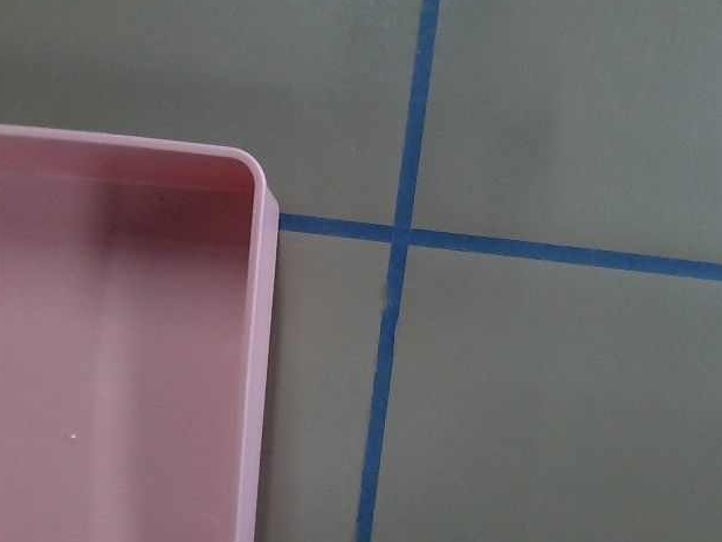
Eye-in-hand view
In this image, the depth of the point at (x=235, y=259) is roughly 32.0cm.
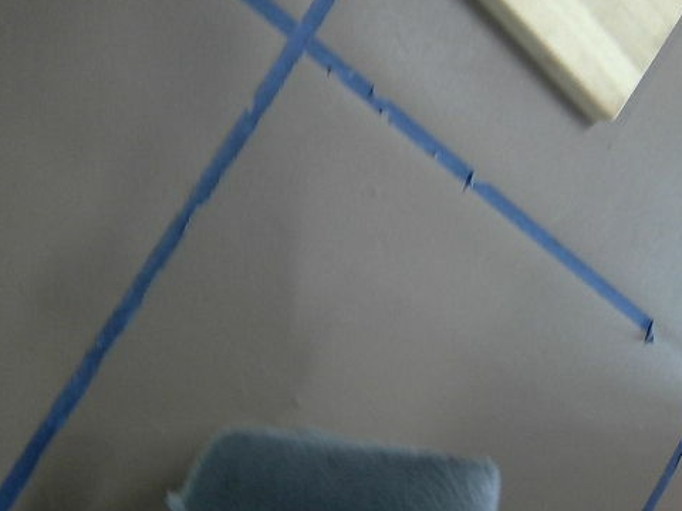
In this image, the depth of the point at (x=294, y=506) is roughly 24.5cm.
